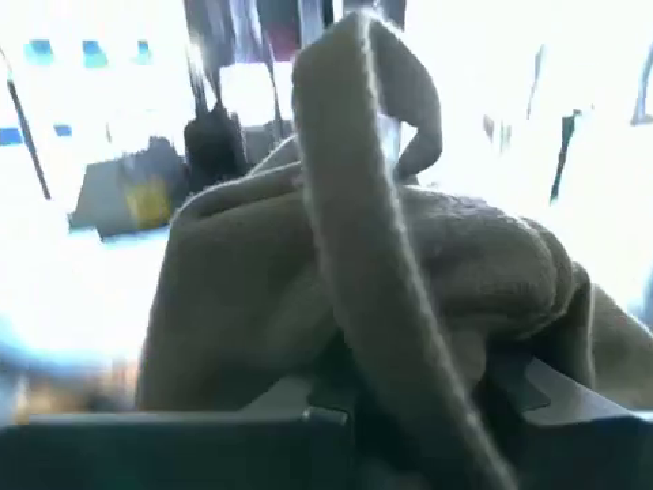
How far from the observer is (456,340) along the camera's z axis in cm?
7.8

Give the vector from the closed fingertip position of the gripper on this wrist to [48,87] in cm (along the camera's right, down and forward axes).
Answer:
(-157.0, -89.9, 246.3)

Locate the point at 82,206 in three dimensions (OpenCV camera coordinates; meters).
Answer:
(-0.641, -0.102, 1.206)

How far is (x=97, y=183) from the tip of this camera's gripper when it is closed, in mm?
1394

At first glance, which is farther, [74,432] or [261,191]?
[261,191]

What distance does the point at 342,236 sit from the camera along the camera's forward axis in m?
0.075

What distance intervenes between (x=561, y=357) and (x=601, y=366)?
21mm

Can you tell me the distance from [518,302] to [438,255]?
0.056ft

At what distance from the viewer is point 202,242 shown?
3.46 inches

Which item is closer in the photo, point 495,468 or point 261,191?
point 495,468

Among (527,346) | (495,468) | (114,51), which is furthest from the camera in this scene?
(114,51)

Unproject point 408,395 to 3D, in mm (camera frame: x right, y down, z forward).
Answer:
(14, 25, 71)

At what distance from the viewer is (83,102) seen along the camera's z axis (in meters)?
2.583

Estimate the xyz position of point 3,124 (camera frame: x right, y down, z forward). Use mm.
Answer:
(-1811, -677, 2601)

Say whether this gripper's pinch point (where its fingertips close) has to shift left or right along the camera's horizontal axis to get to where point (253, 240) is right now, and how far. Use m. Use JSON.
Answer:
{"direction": "left", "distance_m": 0.033}

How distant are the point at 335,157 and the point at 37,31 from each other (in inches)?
121.31

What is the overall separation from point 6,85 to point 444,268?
318.4 centimetres

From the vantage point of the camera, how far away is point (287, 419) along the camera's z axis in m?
0.036

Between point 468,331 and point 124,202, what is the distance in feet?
4.099

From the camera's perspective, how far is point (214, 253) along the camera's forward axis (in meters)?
0.087

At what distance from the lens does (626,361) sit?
0.328 ft

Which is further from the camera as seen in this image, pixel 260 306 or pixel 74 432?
pixel 260 306

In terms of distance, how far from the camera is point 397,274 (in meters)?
0.072

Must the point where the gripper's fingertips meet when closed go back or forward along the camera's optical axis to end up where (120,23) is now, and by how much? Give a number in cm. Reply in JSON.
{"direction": "forward", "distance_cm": 234.0}

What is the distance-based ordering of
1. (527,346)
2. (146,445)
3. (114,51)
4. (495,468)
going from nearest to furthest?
(146,445)
(495,468)
(527,346)
(114,51)

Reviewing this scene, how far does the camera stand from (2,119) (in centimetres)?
259.4

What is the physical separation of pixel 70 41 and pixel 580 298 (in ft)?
9.922
